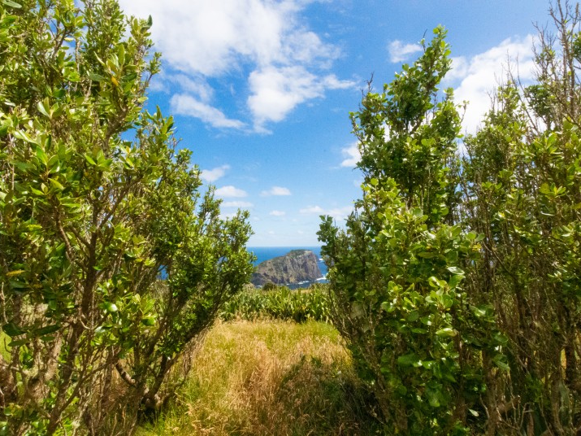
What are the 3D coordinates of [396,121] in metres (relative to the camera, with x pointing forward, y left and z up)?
(3.76, -1.31, 1.20)

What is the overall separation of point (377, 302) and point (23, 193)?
254 centimetres

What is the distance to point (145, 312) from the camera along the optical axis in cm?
177

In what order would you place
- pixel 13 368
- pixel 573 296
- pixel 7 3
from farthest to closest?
pixel 573 296
pixel 13 368
pixel 7 3

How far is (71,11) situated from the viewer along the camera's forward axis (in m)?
2.20

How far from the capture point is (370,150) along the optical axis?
360 centimetres

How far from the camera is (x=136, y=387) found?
3.58 meters

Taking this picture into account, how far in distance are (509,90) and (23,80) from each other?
6.12 meters

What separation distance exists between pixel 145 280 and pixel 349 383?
3481 millimetres

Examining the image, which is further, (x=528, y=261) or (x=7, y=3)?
(x=528, y=261)

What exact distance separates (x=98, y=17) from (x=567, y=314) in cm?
519

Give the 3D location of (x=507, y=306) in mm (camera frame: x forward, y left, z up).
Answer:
(3263, -2309, -942)

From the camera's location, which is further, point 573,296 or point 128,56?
point 573,296

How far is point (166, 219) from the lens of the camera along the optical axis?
3980mm

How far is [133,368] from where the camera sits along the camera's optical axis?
3.73m

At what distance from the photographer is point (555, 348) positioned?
8.31ft

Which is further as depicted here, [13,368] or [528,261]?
[528,261]

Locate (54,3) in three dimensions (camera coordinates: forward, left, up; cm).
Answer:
(249, 205, 186)

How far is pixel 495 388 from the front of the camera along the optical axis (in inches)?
98.5

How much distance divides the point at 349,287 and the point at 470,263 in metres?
1.25

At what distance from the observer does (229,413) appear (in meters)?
4.14

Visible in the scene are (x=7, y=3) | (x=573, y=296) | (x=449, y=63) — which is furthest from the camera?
(x=449, y=63)

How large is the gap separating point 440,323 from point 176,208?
3.60 metres
